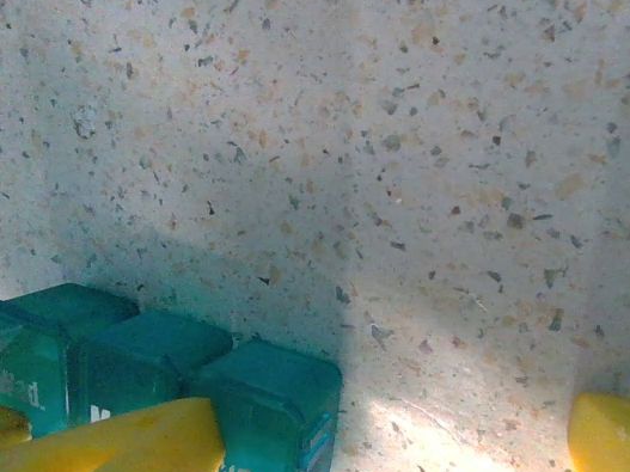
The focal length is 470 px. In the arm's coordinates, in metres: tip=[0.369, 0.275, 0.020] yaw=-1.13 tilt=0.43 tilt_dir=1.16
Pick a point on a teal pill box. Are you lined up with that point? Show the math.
Teal pill box: pixel (46, 323)
Spot straight below the gripper: (406, 392)
Offset right in the picture ≈ -0.076 m
Offset up in the picture ≈ 0.016 m
Picture right, in the arm's axes = (cos(yaw), sin(yaw)) = (cos(-1.13), sin(-1.13)) = (0.427, -0.904)
Picture up, in the arm's axes = (-sin(yaw), cos(yaw)) = (0.904, 0.427)
Move = offset right × picture right + offset up × picture up = -0.076 × (0.427, -0.904) + 0.016 × (0.904, 0.427) = (-0.018, 0.076) m
Target = tip + move = (0.369, 0.275) + (-0.018, 0.076) = (0.351, 0.351) m
Length of the move = √((-0.018)² + 0.076²) = 0.078 m
Lined up (within 0.02 m)? 0.078 ≥ 0.02, so no
